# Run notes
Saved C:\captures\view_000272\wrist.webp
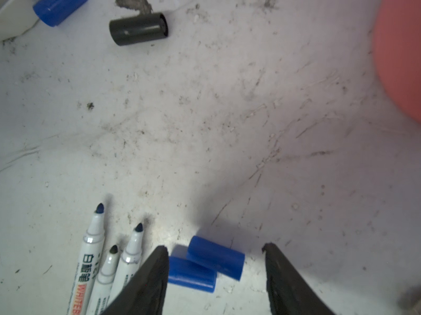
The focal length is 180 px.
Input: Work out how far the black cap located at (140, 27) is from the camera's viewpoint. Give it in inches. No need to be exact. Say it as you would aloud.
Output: Four inches.
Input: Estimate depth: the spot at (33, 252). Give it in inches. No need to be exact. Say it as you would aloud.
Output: Six inches.
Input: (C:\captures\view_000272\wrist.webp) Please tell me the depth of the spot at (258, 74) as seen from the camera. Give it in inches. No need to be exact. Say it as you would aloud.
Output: Four inches.
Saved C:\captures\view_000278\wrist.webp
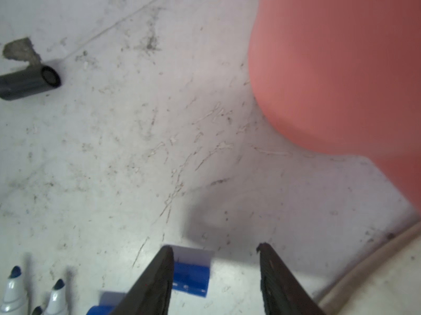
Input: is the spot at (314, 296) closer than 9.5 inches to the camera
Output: Yep.
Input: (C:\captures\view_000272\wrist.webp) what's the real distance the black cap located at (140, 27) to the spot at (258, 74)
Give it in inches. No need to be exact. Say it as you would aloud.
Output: Three inches.
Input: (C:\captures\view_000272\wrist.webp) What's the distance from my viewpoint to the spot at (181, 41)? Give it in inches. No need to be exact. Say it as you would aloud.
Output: Four inches.
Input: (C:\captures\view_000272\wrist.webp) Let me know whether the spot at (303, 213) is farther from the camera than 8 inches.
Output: Nope.
